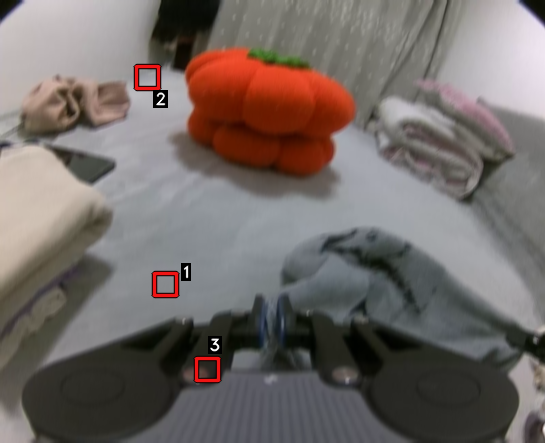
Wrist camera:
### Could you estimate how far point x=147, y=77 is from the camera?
Seen from the camera, point x=147, y=77 lies at a depth of 104.9cm.

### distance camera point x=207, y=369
From the lens, point x=207, y=369 is about 6.3cm away.

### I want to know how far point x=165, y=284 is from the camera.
The image puts point x=165, y=284 at a depth of 24.5cm.

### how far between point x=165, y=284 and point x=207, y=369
Measured in 3D, the distance from point x=165, y=284 to point x=207, y=369 is 20.4cm.

